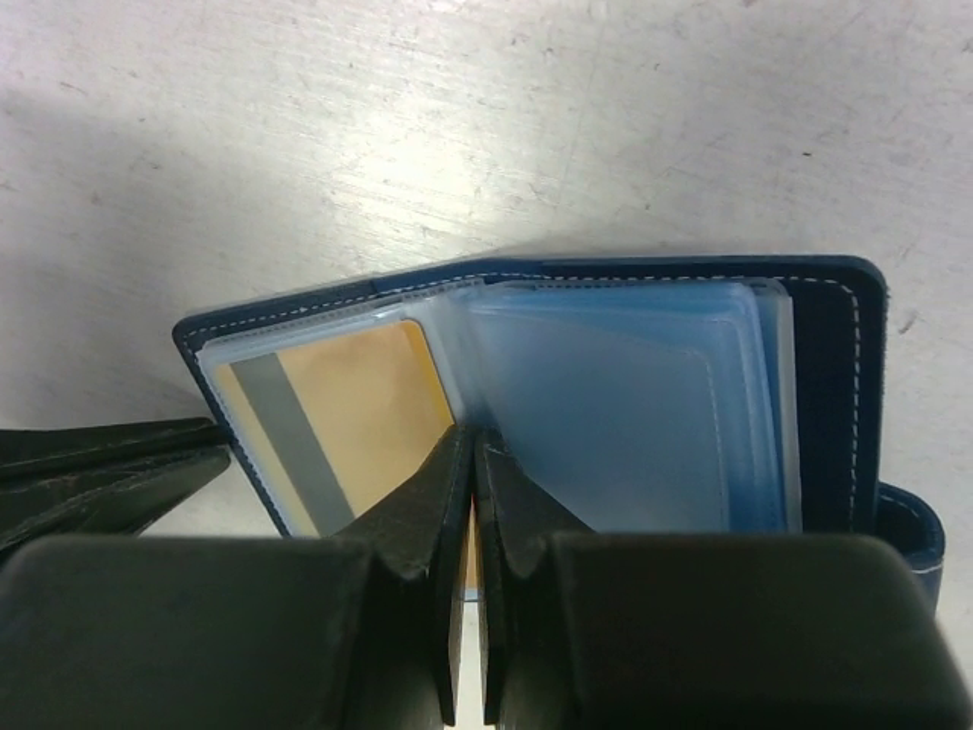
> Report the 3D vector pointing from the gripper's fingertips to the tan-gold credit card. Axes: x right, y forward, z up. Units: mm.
(-32, -2, 5)
